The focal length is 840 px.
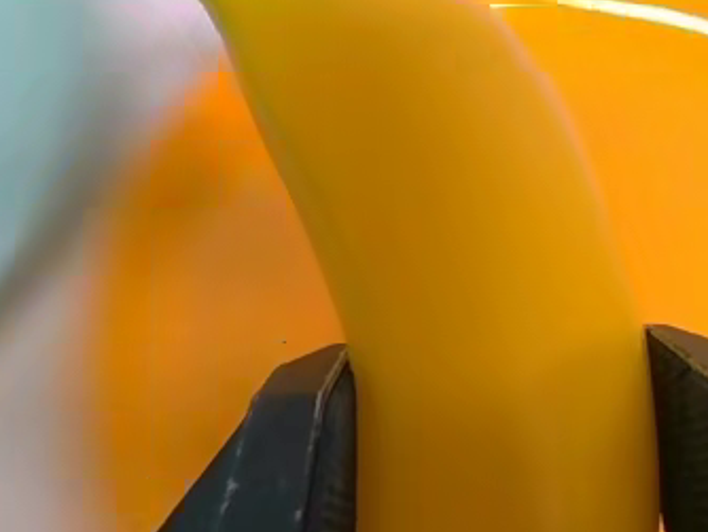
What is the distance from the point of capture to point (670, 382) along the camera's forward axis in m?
0.083

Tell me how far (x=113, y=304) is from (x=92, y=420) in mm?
21

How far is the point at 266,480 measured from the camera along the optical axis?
68mm

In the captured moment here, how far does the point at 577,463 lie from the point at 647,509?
10 millimetres

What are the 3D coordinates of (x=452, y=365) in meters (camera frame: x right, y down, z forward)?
(0.010, 0.010, 0.086)

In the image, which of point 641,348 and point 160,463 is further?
point 160,463

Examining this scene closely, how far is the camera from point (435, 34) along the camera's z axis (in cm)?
9.6

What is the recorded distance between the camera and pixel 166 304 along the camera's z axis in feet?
0.509

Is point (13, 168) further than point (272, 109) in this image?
Yes

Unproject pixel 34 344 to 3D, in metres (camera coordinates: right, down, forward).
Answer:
(-0.058, 0.015, 0.157)

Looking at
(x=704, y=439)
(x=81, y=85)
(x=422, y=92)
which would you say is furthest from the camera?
(x=81, y=85)

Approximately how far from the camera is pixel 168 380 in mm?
149

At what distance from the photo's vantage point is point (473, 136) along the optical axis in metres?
0.093

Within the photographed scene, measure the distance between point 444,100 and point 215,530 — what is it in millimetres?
53

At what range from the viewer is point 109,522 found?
14.2 cm

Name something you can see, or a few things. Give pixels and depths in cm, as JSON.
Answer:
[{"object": "yellow banana", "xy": [444, 352], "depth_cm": 8.6}]

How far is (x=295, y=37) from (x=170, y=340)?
7.1cm

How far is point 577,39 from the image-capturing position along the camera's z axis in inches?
7.91
